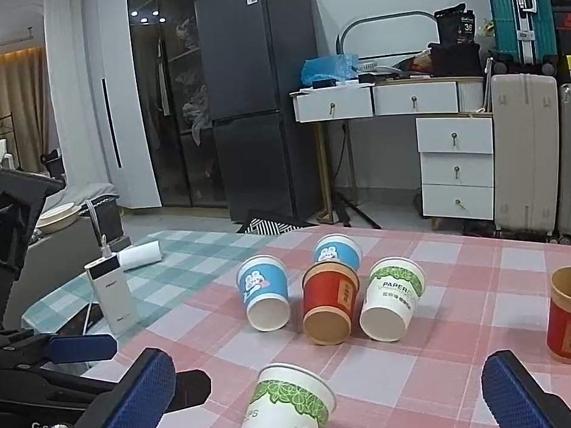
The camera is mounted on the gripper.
[request] If the rule is 'grab the red cup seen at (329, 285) unless it is farther from the camera than the phone', should the red cup be grabbed?
[reply] yes
[request] Is `depth(the dark refrigerator) - depth(the phone)` positive or negative?
[reply] positive
[request] To push the dark refrigerator closer to the phone, which way in the camera image should the gripper shove it, right or left?
[reply] left
[request] If the arm drove the camera straight at either of the red cup or the dark refrigerator at the same speed, which would leave more time to stop before impact?
[reply] the dark refrigerator
[request] If a banner gradually covered the image from the top down, which of the dark refrigerator or the red cup would be hidden first?
[reply] the dark refrigerator
[request] Which of the red cup or the phone would come nearer the other if slid rightward in the camera's view?
[reply] the phone
